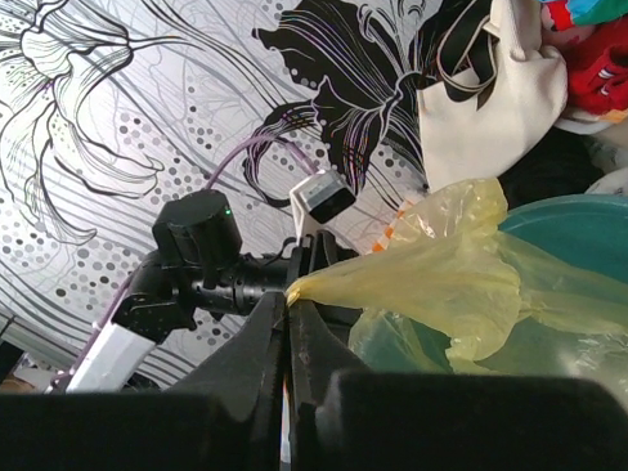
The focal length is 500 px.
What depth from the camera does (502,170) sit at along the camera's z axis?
71.0cm

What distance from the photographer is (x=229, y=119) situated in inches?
32.52

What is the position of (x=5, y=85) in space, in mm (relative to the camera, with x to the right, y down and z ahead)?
(-469, -228, 727)

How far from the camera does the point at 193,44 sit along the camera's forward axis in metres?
0.778

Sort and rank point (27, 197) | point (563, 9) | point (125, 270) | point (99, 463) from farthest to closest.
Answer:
point (125, 270) > point (27, 197) > point (563, 9) > point (99, 463)

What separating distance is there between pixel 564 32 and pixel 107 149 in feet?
2.240

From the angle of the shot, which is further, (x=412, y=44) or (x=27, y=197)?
(x=412, y=44)

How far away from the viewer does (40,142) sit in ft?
2.500

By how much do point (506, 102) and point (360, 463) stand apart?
73.6cm

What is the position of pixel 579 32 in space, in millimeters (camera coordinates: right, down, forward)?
(340, -260, 658)

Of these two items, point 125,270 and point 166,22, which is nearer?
point 166,22

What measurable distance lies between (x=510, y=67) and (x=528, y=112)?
6.1 centimetres

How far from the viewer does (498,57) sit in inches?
29.35

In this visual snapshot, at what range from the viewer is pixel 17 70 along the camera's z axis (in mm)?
725

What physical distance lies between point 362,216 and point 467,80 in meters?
0.299

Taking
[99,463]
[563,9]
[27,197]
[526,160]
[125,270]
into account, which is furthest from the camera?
[125,270]

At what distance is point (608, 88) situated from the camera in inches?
22.57

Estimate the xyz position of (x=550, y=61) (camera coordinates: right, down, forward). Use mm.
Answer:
(285, -211, 619)

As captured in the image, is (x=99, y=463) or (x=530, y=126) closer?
(x=99, y=463)

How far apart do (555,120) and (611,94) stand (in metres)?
0.071

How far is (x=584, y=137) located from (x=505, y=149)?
0.330 ft

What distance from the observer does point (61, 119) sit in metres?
0.760

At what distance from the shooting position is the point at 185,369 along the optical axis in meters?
0.943
